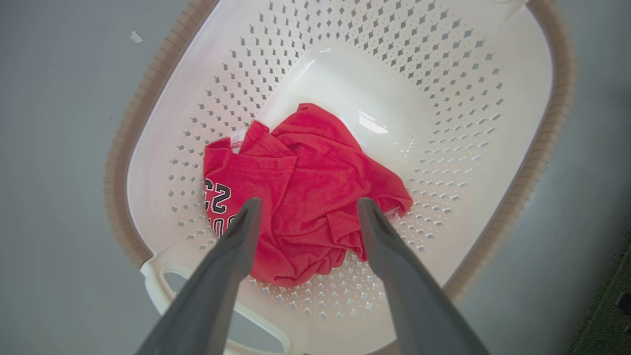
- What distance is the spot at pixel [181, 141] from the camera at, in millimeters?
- Around 195 millimeters
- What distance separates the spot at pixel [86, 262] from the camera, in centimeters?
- Around 30.1 centimeters
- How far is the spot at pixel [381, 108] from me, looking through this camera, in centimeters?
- Around 30.8 centimeters
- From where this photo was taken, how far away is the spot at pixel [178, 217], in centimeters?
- Around 19.9 centimeters
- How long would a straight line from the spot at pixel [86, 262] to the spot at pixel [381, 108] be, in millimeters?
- Around 425 millimeters
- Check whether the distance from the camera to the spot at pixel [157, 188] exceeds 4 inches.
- Yes
